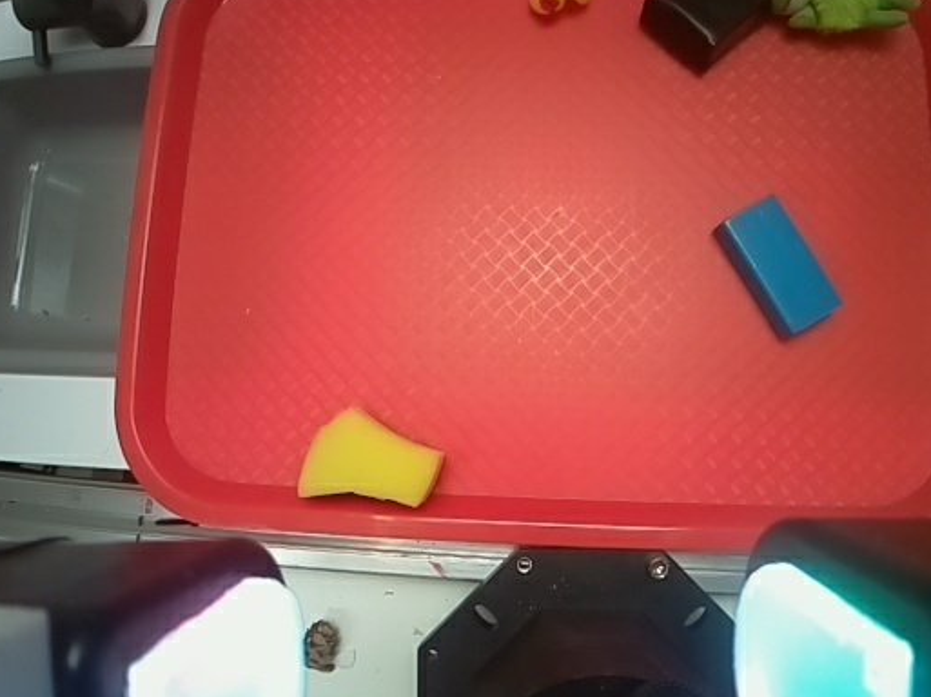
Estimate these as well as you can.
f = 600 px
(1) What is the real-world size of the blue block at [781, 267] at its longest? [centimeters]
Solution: Best guess, 6.3 cm.
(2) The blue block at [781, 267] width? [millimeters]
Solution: 33 mm, roughly.
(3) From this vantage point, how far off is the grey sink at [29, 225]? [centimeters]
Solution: 31.5 cm from the camera.
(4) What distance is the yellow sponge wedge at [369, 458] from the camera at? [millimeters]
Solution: 265 mm from the camera.
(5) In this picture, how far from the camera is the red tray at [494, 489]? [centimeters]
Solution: I'd estimate 28.3 cm.
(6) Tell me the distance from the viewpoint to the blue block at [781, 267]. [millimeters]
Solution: About 273 mm from the camera.
